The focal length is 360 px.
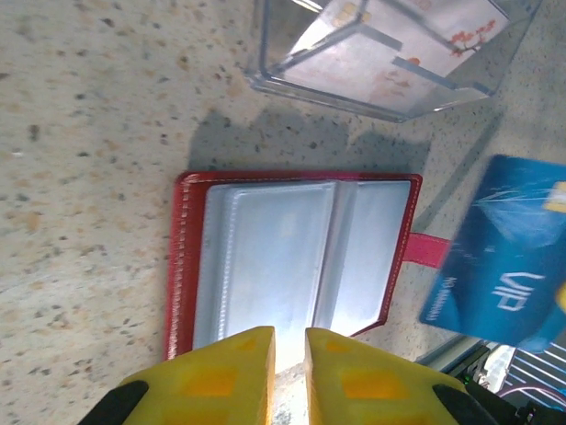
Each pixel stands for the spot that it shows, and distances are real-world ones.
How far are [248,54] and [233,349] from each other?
0.323 ft

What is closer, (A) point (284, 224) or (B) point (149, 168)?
(B) point (149, 168)

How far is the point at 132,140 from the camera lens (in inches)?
4.34

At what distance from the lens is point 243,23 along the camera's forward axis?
0.399 ft

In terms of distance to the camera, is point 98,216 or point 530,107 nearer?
point 98,216

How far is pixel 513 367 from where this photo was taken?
646 millimetres

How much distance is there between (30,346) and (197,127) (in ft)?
0.282

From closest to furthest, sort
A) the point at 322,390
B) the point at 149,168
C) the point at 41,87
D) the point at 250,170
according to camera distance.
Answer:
the point at 322,390 → the point at 41,87 → the point at 149,168 → the point at 250,170

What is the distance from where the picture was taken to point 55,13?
0.292ft

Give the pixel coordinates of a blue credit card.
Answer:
[505,261]

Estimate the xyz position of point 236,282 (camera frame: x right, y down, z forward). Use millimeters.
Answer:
(-18, 28, 141)

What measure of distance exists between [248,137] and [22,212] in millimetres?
76

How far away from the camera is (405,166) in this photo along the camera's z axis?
216 mm

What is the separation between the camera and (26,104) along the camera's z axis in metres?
0.091

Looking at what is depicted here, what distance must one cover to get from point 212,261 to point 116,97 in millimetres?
63

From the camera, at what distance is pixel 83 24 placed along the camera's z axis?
93 millimetres

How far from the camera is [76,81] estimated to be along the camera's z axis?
0.315ft

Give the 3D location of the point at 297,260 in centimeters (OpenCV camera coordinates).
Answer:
(0.6, 2.2, 16.1)
